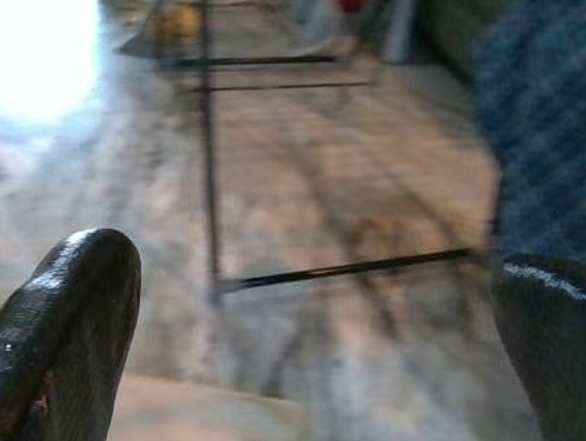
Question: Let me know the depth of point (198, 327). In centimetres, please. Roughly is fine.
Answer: 91

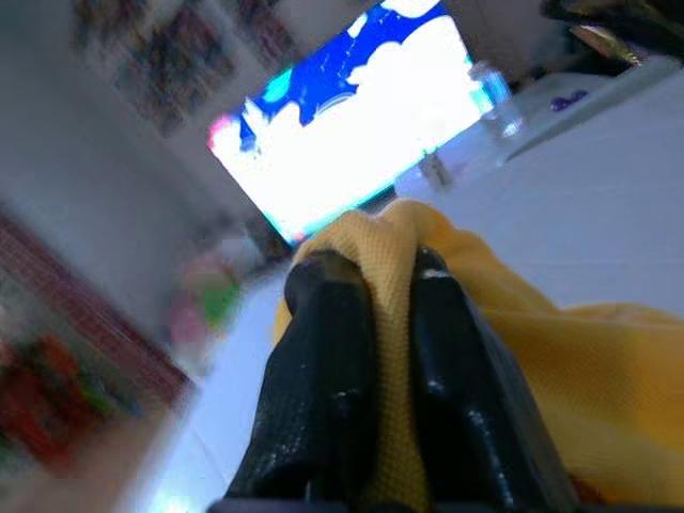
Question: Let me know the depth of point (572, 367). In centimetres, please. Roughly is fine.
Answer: 9

